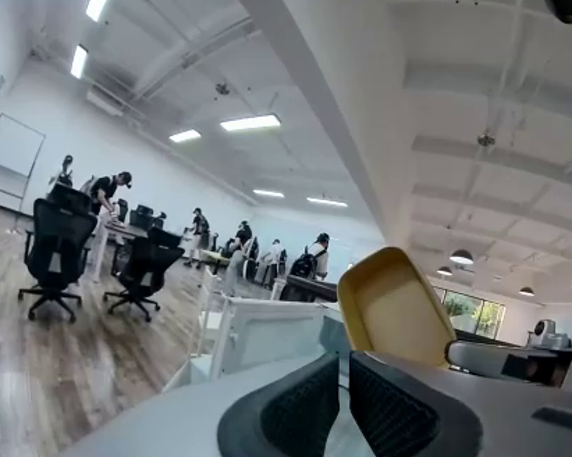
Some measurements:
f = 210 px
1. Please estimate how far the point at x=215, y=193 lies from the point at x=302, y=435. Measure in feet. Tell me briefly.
I'd say 22.0 feet.
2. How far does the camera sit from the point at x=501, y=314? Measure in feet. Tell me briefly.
About 11.4 feet from the camera.
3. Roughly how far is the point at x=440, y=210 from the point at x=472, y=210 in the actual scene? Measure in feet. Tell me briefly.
That's roughly 2.8 feet.
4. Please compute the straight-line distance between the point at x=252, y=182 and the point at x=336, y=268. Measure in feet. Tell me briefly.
Approximately 11.9 feet.
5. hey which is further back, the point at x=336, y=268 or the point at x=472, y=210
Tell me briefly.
The point at x=336, y=268 sits farther back.
